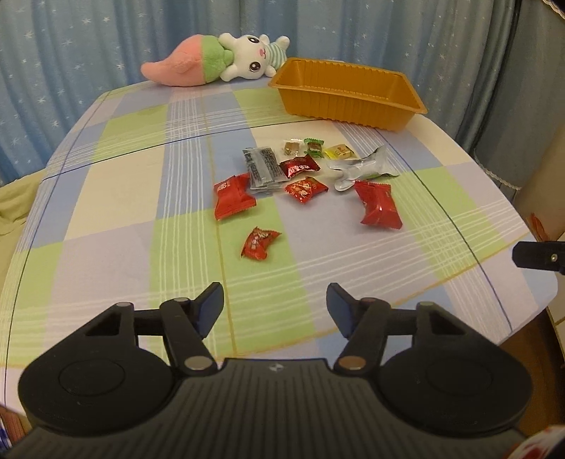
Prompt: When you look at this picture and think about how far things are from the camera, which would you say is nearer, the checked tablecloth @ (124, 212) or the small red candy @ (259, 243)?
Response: small red candy

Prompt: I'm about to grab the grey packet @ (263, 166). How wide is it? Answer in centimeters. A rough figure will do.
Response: 4

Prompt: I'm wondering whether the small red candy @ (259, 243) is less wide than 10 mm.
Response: No.

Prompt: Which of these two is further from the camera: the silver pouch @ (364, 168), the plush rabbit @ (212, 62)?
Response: plush rabbit

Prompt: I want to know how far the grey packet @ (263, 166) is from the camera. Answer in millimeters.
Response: 328

